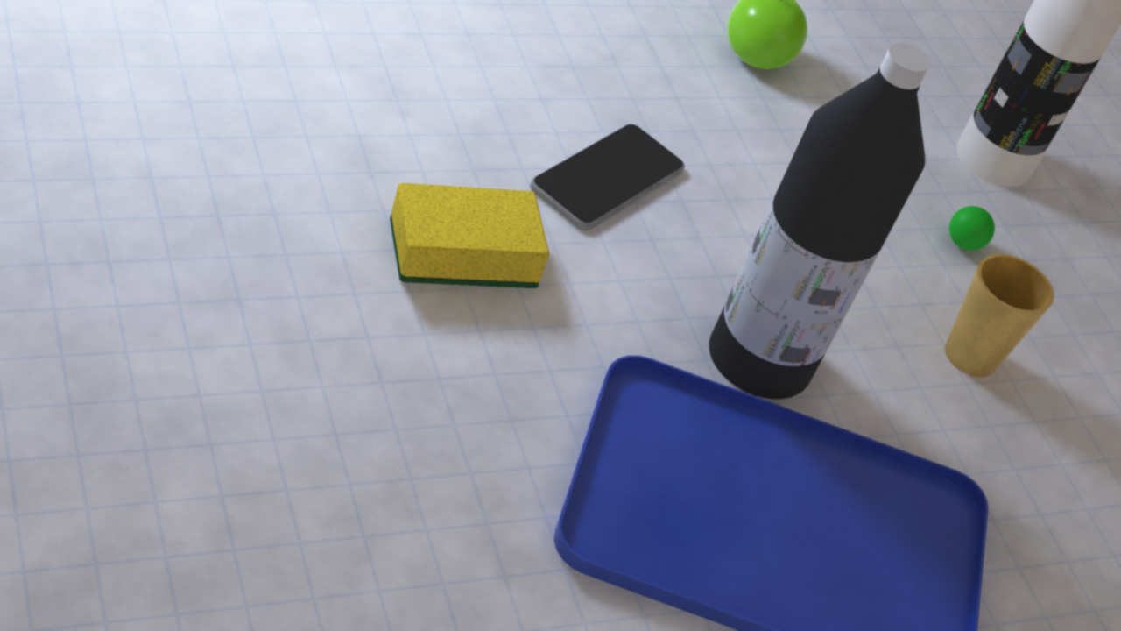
**Question:** Please tell me the depth of pixel (639,177) as seen from the camera.
**Answer:** 154cm

**Question:** Pixel (819,449) is how far from the bottle located at (823,230)?
**Answer:** 19cm

**Question:** which is deeper the ball located at (971,228) or pixel (891,506)
**Answer:** the ball located at (971,228)

**Question:** Tell me the distance from the viewpoint to the sponge located at (468,236).
**Answer:** 139cm

**Question:** How far from the phone located at (607,176) is the sponge located at (468,236)?
**Answer:** 19cm

**Question:** distance from camera to the bottle located at (823,230)?
**Answer:** 128cm

**Question:** Let me know the depth of the phone located at (607,176).
**Answer:** 153cm

